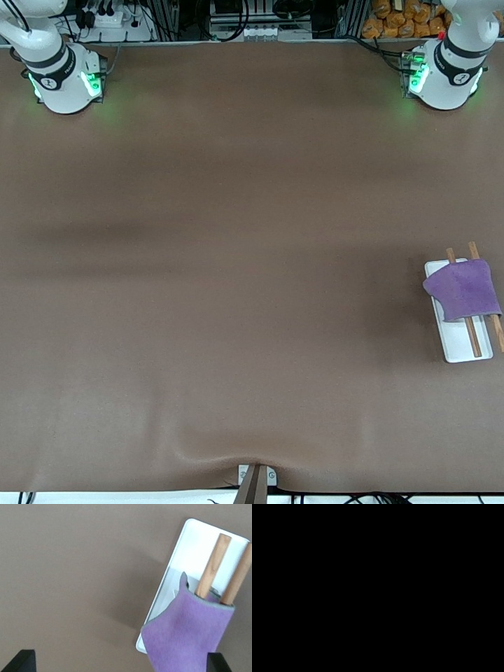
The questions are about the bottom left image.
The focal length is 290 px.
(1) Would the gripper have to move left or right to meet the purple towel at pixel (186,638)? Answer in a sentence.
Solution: In this image, the purple towel at pixel (186,638) sits on the gripper's right.
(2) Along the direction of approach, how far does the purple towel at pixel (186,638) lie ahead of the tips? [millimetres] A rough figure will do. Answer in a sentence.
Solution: The gripper's remaining advance to be level with the purple towel at pixel (186,638) is 183 millimeters.
